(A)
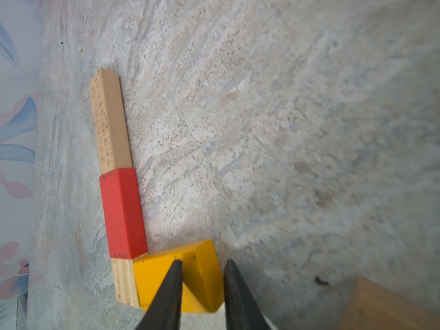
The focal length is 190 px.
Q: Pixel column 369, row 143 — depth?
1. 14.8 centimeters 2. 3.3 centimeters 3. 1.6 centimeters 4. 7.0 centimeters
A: 4.
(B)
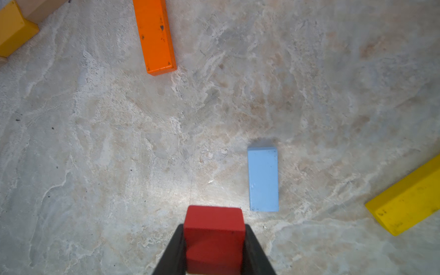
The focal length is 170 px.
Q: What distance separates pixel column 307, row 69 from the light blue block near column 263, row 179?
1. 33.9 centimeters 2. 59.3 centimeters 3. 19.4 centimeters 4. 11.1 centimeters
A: 4.
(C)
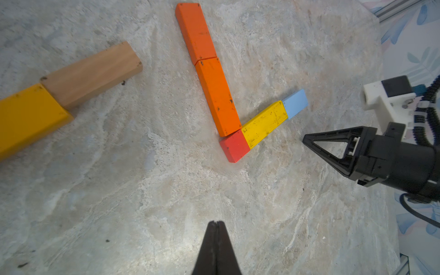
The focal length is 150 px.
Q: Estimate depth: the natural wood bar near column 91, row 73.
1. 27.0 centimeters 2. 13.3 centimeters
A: 2.
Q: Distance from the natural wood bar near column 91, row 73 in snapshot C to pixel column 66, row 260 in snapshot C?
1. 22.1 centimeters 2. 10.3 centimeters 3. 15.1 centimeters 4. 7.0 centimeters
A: 3.
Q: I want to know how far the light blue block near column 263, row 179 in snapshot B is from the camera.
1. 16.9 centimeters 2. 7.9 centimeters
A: 1.
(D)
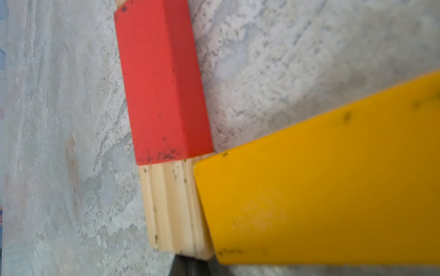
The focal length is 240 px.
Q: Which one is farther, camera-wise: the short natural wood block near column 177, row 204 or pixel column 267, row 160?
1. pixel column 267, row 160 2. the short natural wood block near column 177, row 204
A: 2.
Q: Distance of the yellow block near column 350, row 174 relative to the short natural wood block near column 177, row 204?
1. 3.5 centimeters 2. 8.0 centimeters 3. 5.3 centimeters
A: 3.
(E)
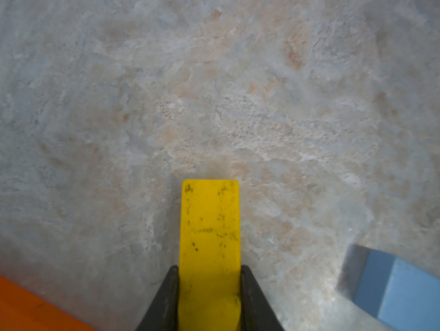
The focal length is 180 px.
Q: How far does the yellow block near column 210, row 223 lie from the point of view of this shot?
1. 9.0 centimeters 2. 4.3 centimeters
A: 1.
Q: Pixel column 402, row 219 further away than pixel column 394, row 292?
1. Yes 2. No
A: 1.
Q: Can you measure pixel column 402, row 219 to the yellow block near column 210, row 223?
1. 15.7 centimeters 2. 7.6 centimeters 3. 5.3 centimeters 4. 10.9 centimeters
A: 4.
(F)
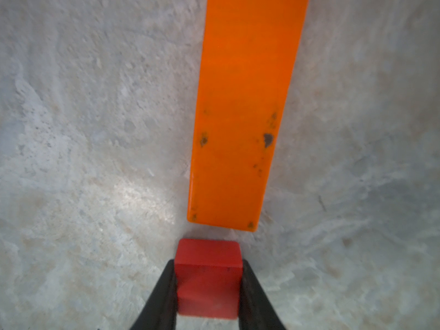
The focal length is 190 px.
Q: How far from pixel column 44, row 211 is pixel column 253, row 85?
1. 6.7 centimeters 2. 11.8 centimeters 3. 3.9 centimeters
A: 2.
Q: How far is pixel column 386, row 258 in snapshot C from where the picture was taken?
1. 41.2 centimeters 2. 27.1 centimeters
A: 1.
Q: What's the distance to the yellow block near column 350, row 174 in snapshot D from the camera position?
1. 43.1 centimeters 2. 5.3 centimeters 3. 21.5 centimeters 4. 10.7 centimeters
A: 2.
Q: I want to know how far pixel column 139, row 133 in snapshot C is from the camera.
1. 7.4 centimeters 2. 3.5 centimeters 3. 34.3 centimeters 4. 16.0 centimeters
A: 4.
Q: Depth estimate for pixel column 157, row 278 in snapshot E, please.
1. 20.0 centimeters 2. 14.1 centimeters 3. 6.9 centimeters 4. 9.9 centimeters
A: 4.
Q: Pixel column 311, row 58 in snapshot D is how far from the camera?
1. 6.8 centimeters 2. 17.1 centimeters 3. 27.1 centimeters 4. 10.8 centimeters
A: 1.
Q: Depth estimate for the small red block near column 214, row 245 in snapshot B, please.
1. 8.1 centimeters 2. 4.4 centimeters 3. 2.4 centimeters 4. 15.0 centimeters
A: 1.
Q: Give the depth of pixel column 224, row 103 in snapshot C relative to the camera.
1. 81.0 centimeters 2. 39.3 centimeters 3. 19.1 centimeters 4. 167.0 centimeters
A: 3.
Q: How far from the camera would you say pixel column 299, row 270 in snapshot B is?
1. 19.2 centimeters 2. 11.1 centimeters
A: 1.
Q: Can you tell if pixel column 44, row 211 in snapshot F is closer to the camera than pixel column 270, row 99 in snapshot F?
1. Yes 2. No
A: 2.
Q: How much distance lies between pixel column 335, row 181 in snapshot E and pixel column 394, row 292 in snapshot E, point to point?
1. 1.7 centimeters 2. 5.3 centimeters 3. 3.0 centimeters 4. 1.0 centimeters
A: 2.
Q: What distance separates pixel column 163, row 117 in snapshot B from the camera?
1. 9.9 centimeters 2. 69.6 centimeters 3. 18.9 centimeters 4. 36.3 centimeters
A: 3.
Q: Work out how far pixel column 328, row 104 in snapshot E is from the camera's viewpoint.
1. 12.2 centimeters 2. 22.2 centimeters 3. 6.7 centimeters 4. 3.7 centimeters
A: 1.
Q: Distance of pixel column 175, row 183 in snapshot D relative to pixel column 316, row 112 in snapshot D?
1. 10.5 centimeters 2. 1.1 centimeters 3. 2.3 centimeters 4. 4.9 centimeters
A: 4.
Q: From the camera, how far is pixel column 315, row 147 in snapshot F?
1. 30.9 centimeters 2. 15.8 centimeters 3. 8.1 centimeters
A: 3.
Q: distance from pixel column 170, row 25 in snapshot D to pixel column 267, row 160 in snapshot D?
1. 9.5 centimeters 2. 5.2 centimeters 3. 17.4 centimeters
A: 2.
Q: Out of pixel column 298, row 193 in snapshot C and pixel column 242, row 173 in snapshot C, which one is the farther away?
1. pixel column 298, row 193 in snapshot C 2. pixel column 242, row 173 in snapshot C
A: 1.
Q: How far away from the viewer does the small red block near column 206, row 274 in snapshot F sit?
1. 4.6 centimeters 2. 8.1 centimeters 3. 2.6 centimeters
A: 2.
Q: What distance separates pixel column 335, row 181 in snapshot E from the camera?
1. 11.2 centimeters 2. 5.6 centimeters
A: 1.
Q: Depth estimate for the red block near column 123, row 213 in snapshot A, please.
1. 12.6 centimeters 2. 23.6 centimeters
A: 1.
